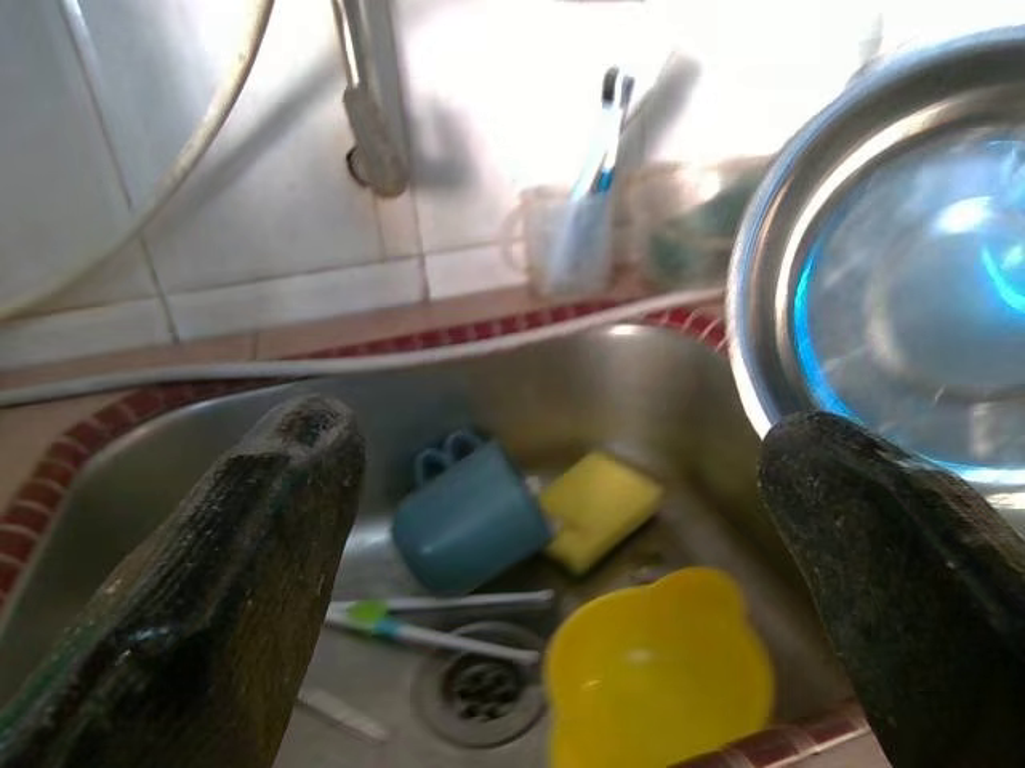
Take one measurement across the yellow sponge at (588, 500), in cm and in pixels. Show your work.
True span ~ 6.8 cm
Endpoints: (565, 473), (622, 540)
Apparent span = sqrt((622 - 565)**2 + (540 - 473)**2) = 88 px
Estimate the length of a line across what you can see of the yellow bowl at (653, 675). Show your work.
True span ~ 11.2 cm
Endpoints: (550, 710), (761, 639)
Apparent span = sqrt((761 - 550)**2 + (710 - 639)**2) = 223 px
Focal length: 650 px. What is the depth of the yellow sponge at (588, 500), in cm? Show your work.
Depth = focal length * true span / apparent span = 650 * 6.8 / 88 = 50.2 cm
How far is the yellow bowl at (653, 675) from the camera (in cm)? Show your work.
Depth = focal length * true span / apparent span = 650 * 11.2 / 223 = 32.6 cm
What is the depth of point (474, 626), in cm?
41.9
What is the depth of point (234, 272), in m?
0.470
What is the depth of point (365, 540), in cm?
47.9
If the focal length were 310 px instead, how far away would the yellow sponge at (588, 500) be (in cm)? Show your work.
Depth = focal length * true span / apparent span = 310 * 6.8 / 88 = 24.0 cm
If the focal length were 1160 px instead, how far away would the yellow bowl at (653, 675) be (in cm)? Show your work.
Depth = focal length * true span / apparent span = 1160 * 11.2 / 223 = 58.3 cm
